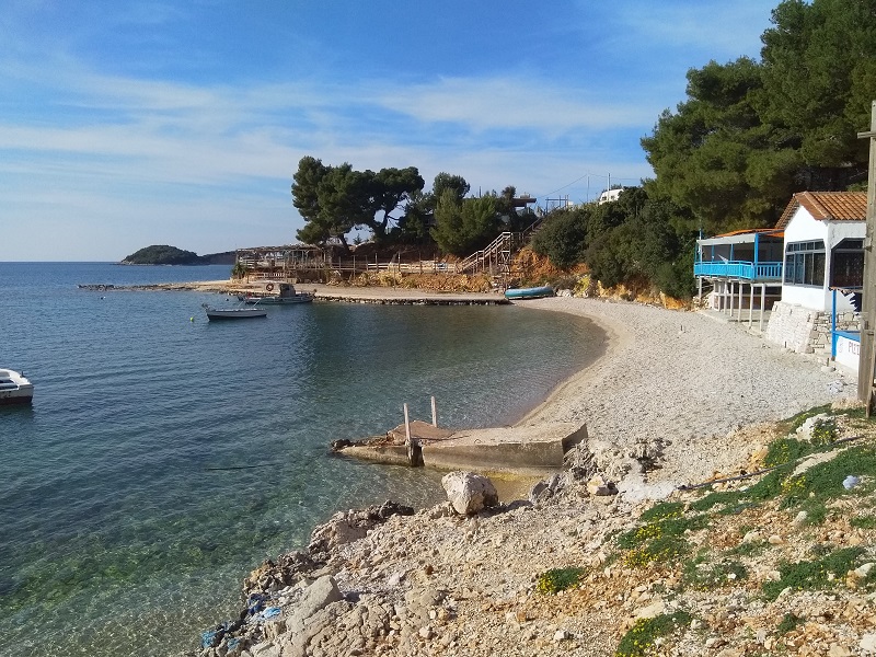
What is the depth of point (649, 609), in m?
6.936
